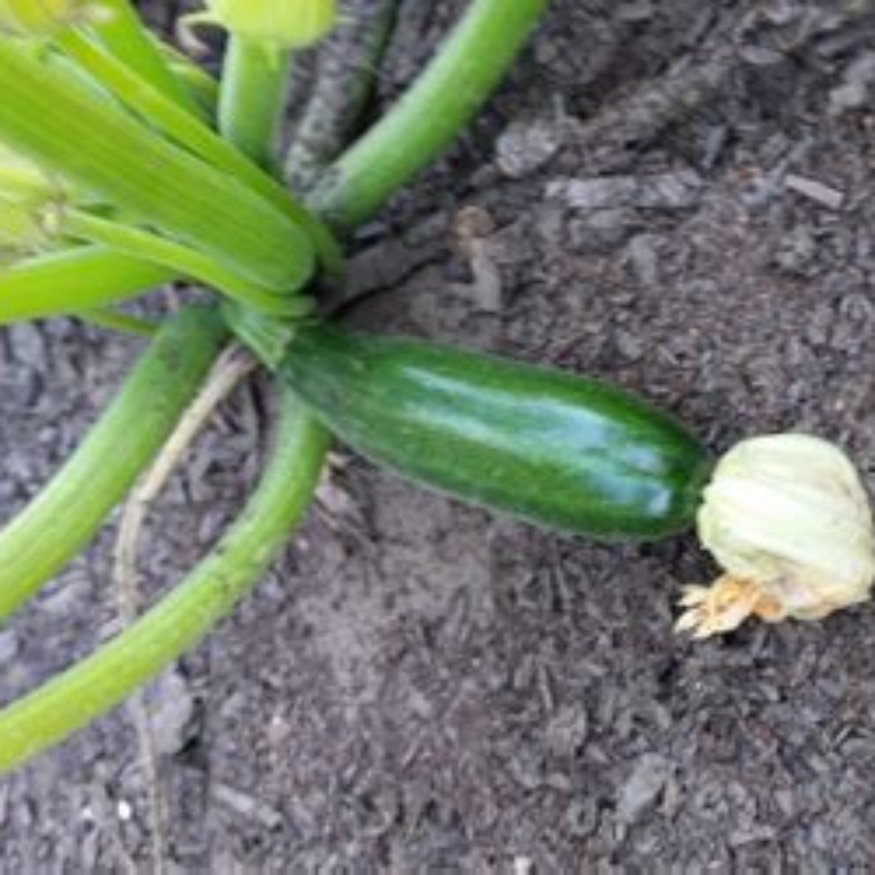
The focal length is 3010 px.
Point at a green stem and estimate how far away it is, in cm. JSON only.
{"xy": [197, 138], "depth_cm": 98.6}
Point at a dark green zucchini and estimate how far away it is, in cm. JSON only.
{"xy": [502, 432], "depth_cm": 100.8}
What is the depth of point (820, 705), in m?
1.024
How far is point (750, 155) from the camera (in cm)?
105.0
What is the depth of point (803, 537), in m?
0.973
